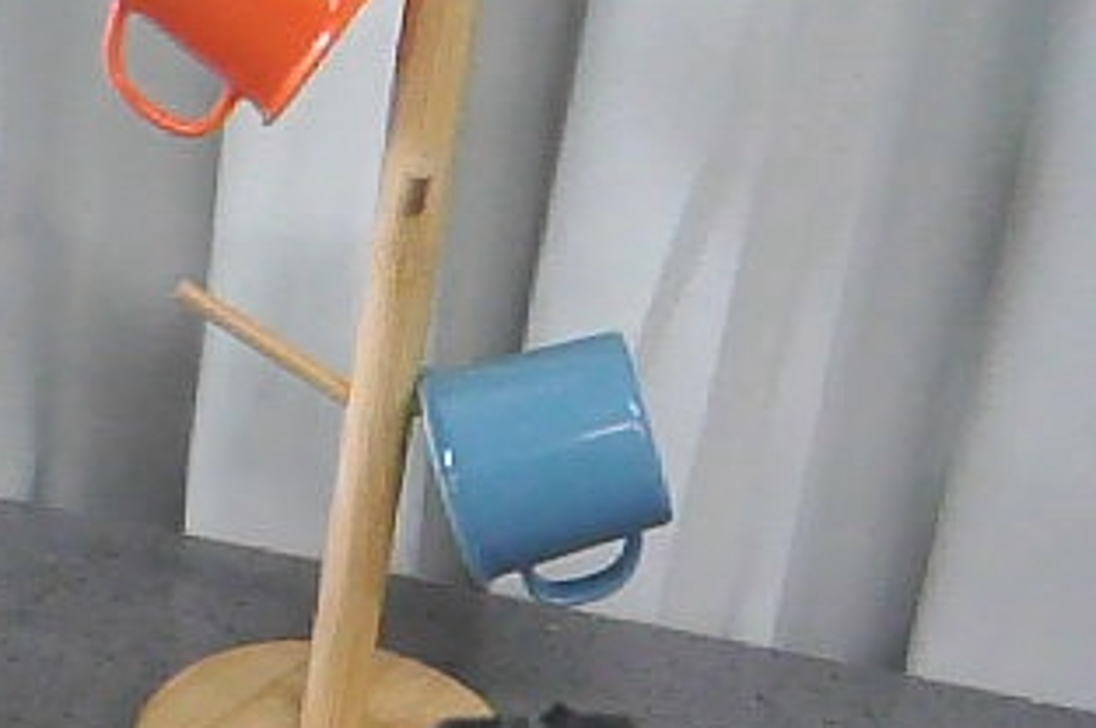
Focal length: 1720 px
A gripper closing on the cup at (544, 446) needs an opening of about 0.067 m.
